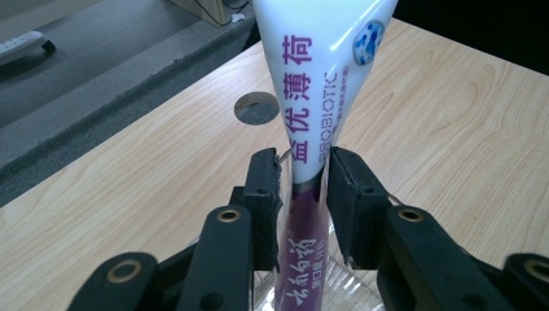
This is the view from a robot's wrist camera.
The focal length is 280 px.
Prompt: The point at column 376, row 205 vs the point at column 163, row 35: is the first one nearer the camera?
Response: yes

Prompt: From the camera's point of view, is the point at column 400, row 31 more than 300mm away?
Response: yes

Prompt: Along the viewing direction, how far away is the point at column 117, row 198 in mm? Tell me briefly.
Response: The estimated depth of the point at column 117, row 198 from the camera is 247mm.

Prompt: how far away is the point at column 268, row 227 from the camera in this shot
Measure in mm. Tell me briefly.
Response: The distance from the camera to the point at column 268, row 227 is 77mm.

